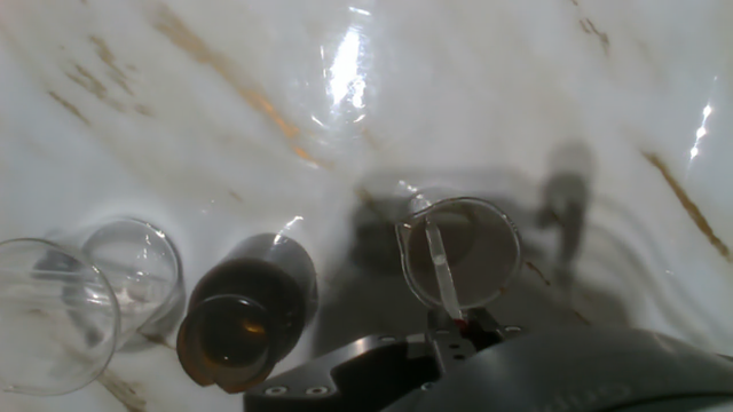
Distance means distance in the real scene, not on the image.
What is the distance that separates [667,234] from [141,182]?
1.061 feet

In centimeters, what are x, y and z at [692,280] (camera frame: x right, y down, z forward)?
(20.3, 4.6, 33.2)

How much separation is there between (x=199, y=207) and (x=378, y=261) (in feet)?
0.37

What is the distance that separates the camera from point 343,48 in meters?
0.30

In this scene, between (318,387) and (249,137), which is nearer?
(318,387)

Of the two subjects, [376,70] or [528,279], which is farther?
[528,279]

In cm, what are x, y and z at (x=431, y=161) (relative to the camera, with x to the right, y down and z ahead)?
(3.5, -2.8, 31.4)

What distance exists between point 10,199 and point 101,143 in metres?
0.06

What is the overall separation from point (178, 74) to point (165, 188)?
6.7cm

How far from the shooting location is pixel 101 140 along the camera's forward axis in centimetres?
30.3

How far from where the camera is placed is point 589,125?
0.31 meters

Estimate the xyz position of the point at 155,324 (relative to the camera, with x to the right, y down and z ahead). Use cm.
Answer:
(-13.5, 7.2, 32.0)

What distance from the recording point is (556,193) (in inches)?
12.58

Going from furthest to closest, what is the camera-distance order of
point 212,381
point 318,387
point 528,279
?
point 528,279, point 212,381, point 318,387

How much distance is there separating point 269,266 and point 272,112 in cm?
10.1

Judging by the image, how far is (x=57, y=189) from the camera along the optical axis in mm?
306

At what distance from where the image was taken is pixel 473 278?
0.32m

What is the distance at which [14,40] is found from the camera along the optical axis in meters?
0.29

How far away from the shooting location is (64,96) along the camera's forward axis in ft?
0.98

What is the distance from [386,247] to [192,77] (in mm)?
152

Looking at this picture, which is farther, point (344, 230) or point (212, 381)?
point (344, 230)

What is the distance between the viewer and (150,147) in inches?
12.02

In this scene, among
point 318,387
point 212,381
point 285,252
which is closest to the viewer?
point 318,387
